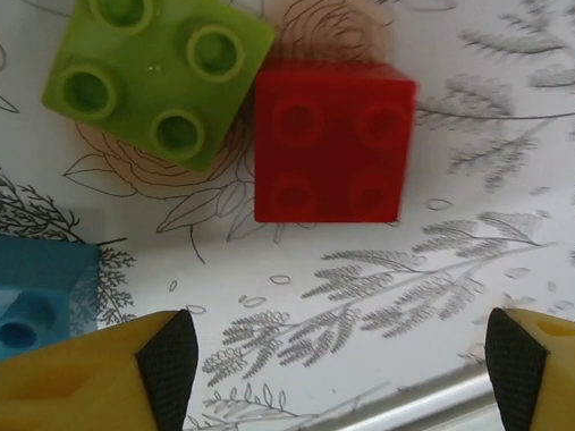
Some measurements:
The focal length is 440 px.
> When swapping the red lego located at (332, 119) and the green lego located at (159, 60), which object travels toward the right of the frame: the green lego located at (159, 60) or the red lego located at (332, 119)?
The green lego.
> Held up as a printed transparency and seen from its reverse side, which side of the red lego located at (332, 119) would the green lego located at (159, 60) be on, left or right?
Right.
